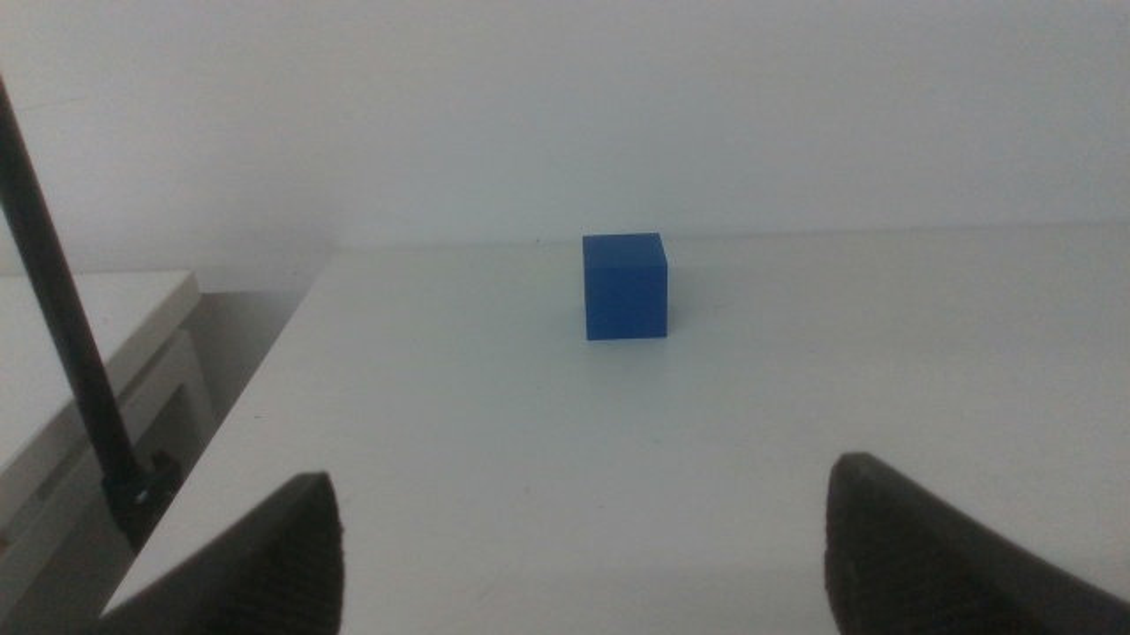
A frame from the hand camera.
**Always grabbing the rightmost remaining item in view, which of the thin black rod at (22, 196) or the blue cube at (625, 258) gets picked second?**
the thin black rod

**Which is horizontally closer to the image's left edge, the thin black rod at (22, 196) or the blue cube at (625, 258)?**
the thin black rod

